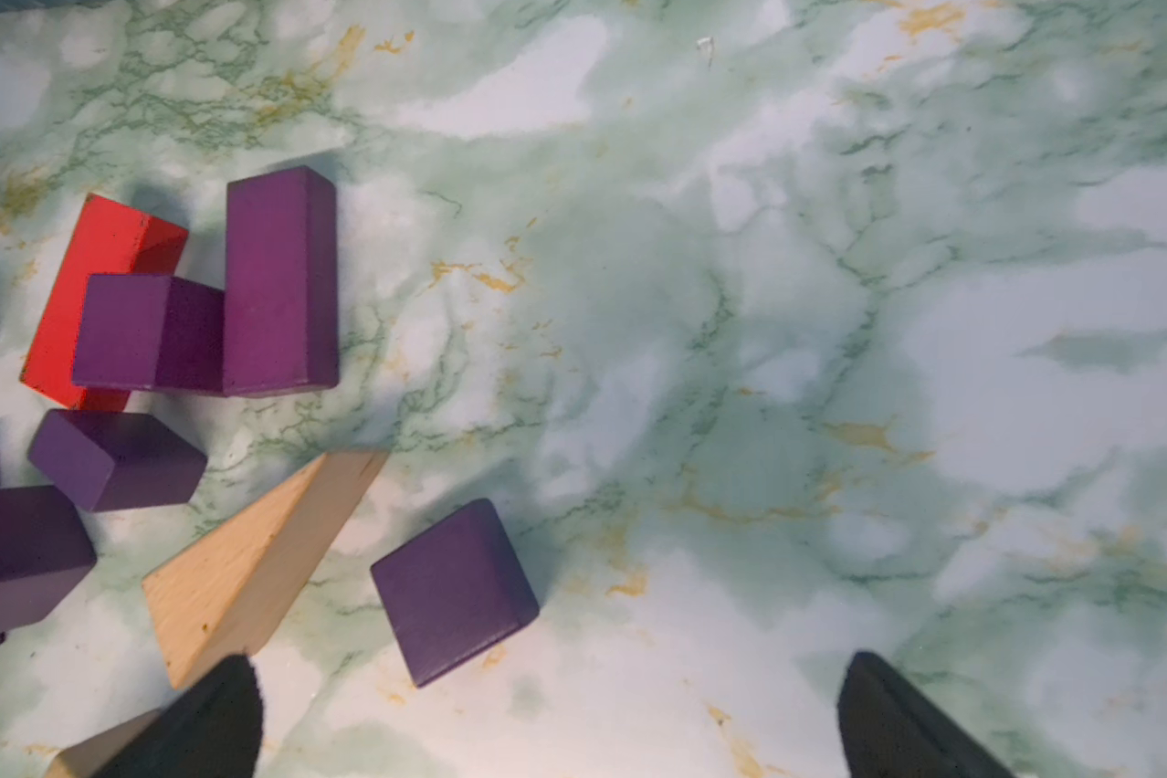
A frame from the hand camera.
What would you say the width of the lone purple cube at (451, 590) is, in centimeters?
3.3
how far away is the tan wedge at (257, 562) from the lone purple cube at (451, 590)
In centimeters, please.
4.5
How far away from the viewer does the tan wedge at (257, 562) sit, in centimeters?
14.1
